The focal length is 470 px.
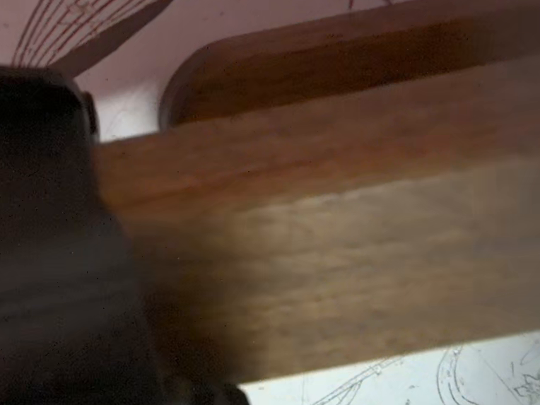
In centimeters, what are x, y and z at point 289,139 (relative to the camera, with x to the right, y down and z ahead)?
(0.2, -1.0, 8.0)

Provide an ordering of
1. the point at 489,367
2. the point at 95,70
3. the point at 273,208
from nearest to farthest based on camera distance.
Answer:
the point at 273,208 → the point at 95,70 → the point at 489,367

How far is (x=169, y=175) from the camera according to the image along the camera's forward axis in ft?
0.241

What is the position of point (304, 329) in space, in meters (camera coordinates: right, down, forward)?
(0.005, 0.021, 0.092)

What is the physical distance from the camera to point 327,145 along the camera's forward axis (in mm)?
80

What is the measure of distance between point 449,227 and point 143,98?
9.4cm

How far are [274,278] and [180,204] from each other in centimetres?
2.1

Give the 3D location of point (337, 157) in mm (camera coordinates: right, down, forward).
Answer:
(9, -7, 79)

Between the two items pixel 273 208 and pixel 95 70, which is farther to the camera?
pixel 95 70

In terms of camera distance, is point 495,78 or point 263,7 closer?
point 495,78

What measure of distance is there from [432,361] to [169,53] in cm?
16.4

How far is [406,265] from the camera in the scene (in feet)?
0.294

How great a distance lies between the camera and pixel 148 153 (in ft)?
0.251

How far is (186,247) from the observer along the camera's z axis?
7.4 cm

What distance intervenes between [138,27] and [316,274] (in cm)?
9.2

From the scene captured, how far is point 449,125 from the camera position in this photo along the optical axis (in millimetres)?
85

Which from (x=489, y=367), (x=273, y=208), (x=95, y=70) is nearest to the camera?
(x=273, y=208)

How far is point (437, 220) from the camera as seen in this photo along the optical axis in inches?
3.40

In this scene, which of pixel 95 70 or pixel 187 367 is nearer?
pixel 187 367

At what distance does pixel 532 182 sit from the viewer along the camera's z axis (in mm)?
88

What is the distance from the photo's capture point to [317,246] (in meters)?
0.081
